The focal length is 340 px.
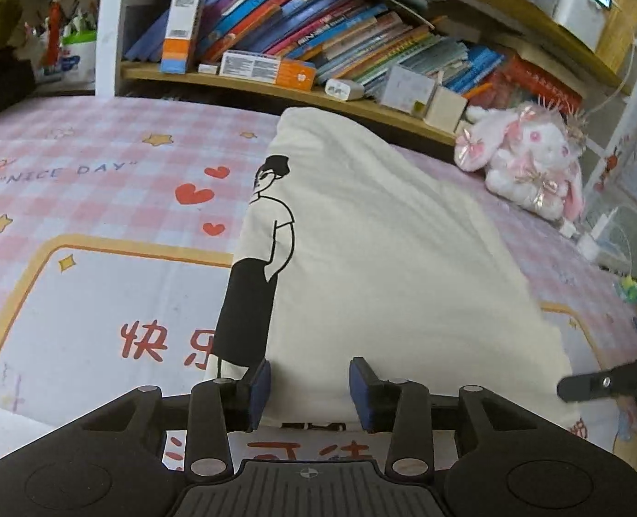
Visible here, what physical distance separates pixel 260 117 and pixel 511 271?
372mm

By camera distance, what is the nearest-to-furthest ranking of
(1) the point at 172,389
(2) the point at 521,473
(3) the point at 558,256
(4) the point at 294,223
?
1. (2) the point at 521,473
2. (1) the point at 172,389
3. (4) the point at 294,223
4. (3) the point at 558,256

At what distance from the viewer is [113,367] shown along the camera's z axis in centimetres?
14.3

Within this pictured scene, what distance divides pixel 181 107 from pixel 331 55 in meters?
0.257

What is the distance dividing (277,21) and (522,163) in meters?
0.435

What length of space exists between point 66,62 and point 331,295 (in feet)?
2.044

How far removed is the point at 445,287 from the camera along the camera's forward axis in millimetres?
221

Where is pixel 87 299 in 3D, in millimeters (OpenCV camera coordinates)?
(-135, 22, 166)

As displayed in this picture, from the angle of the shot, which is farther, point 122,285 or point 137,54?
point 137,54

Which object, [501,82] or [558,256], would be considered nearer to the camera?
[558,256]

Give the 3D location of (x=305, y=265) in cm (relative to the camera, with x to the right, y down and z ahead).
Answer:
(-0.8, 0.5, 21.3)

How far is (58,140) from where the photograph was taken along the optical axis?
0.294 metres

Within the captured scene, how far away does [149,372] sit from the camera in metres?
0.148

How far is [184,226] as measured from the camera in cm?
23.6

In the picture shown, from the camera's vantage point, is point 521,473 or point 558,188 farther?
point 558,188

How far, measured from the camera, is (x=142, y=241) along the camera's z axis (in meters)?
0.214

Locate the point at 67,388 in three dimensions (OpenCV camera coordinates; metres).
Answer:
(-0.123, 0.061, 0.125)

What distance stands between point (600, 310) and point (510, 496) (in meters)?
0.440

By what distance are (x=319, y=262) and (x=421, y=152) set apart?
0.410 m

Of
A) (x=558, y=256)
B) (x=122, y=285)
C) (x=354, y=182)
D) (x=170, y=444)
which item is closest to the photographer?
(x=170, y=444)

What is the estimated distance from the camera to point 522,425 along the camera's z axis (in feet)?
0.220

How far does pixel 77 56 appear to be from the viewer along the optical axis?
1.336ft

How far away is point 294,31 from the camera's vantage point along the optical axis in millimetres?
458
